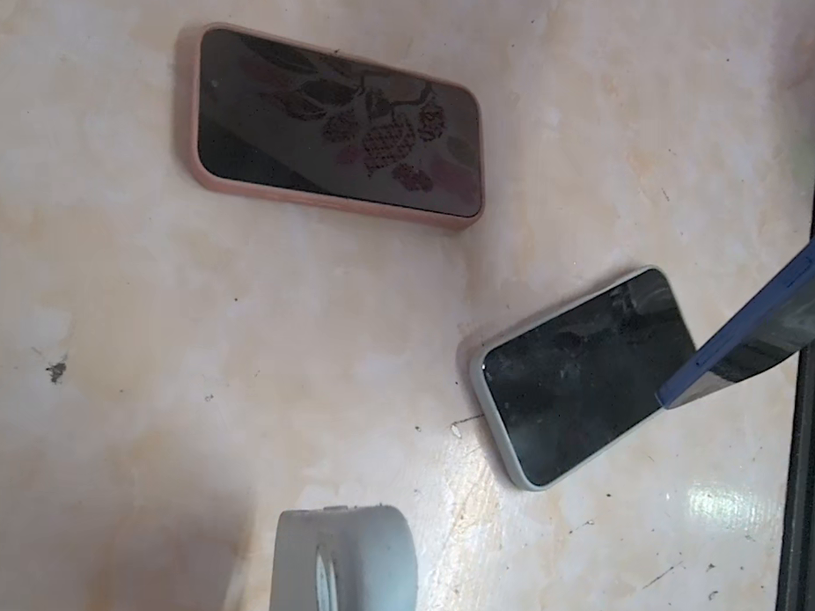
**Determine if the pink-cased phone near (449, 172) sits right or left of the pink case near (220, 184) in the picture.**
right

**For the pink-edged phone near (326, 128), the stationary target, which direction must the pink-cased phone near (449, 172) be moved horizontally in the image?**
left

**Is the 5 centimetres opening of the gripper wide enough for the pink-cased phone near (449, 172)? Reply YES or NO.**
NO

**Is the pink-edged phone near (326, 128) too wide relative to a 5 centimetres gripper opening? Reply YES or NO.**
YES

